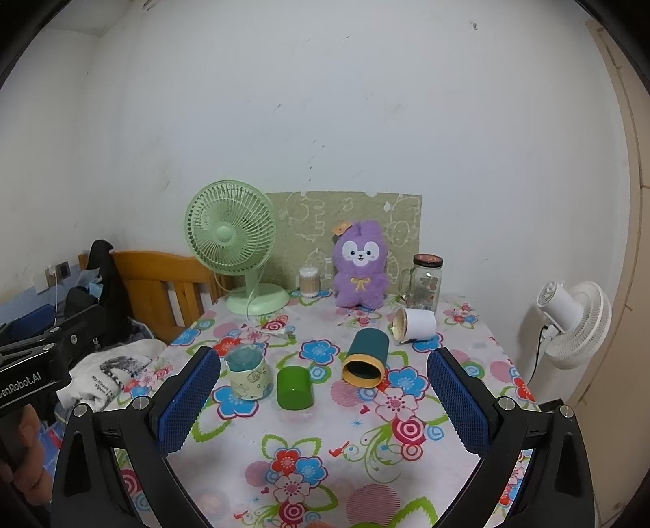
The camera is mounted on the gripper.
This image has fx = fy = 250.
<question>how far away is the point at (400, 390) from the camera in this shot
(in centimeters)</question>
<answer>35</answer>
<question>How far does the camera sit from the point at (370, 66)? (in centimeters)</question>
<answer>49</answer>
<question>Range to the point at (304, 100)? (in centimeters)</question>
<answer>56</answer>
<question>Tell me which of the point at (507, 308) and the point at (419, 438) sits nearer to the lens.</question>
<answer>point at (419, 438)</answer>
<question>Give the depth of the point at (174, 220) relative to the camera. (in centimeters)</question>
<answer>73</answer>
